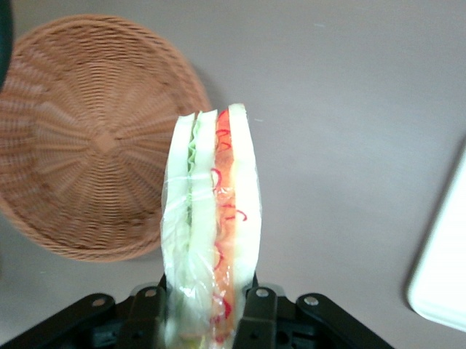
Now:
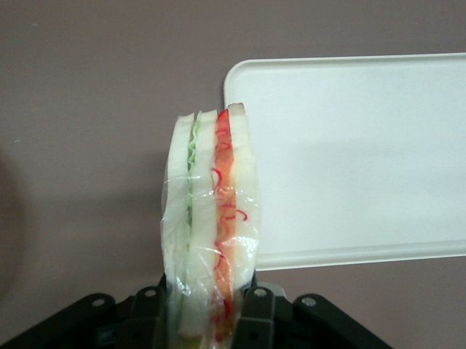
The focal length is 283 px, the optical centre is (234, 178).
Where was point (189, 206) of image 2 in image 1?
moved
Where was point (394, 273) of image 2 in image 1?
out of view
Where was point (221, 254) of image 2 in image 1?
moved
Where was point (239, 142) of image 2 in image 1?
moved
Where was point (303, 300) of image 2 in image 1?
on the gripper
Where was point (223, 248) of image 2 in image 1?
moved
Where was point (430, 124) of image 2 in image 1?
out of view
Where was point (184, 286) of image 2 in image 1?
moved
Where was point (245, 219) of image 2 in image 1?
moved
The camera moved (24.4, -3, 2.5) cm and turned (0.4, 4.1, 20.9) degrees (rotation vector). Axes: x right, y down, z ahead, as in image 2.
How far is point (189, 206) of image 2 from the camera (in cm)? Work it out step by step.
Same point in image 1: it moved, so can't triangulate
Estimated depth ≈ 14.1 cm
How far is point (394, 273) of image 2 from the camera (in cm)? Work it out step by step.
Same point in image 1: out of view, so can't triangulate
Estimated depth ≈ 39.0 cm
